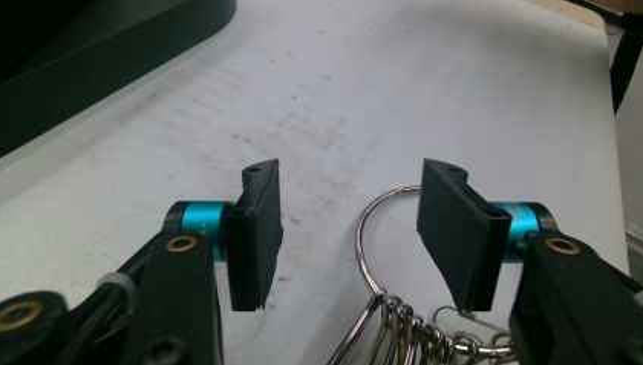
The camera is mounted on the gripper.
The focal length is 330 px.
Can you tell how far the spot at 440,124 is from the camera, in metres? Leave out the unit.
0.210
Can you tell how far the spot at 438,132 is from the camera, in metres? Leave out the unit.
0.206
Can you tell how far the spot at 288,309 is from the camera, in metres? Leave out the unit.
0.130
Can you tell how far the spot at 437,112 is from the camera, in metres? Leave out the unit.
0.217
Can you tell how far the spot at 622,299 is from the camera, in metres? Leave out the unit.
0.056
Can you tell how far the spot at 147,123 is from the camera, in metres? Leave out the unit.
0.174
